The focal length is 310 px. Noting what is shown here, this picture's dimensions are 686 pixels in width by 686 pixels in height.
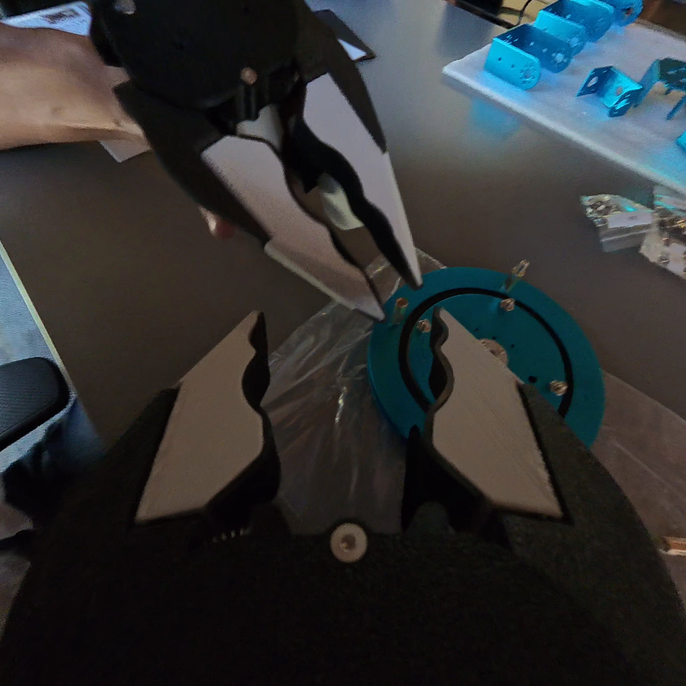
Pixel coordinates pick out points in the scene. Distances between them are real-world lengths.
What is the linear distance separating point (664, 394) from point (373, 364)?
17.5 centimetres

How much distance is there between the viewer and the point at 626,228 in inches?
9.10

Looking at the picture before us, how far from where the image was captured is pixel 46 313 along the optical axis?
203 mm

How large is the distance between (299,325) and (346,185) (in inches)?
3.38

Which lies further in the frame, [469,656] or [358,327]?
[358,327]

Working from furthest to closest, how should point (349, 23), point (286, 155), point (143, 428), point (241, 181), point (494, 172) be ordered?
point (349, 23) → point (494, 172) → point (286, 155) → point (241, 181) → point (143, 428)

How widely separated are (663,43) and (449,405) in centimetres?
59.9

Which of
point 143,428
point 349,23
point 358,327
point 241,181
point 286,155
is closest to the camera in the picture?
point 143,428

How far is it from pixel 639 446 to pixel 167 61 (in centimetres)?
28.0

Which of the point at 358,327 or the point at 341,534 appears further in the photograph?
the point at 358,327

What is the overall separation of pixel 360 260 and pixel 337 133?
0.09 meters

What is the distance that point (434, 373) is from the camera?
0.355 ft

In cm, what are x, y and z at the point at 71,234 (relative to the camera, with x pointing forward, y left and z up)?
(23.2, 19.5, 7.8)

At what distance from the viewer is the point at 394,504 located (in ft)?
0.51

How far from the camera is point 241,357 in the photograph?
0.332ft

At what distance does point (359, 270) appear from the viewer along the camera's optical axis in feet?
0.46

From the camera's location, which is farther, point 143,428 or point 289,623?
point 143,428

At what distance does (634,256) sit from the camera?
0.23m

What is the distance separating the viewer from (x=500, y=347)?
16.3 cm

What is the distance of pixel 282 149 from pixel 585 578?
18.7 centimetres

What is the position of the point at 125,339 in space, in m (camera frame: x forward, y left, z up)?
(0.195, 0.132, 0.002)

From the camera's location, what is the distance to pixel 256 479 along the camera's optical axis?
2.74 inches

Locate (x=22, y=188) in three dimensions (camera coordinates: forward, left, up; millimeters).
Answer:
(253, 250, 121)
